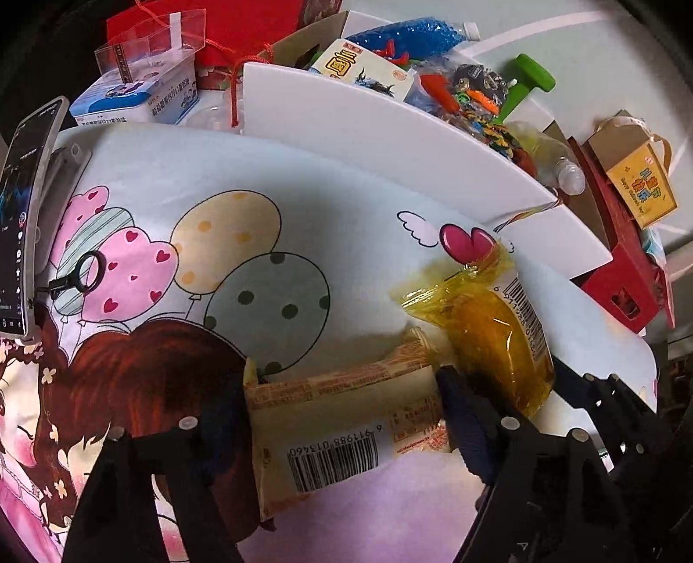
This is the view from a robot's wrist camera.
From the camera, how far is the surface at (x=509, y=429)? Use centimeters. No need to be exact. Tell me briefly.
The depth is 6 centimetres.
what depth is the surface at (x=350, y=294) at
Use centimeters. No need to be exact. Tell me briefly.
14 centimetres.
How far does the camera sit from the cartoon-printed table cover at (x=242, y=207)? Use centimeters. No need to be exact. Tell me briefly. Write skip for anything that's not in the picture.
Roughly 14 centimetres.
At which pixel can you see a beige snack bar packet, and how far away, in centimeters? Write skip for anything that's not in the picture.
(x=342, y=427), 8 centimetres
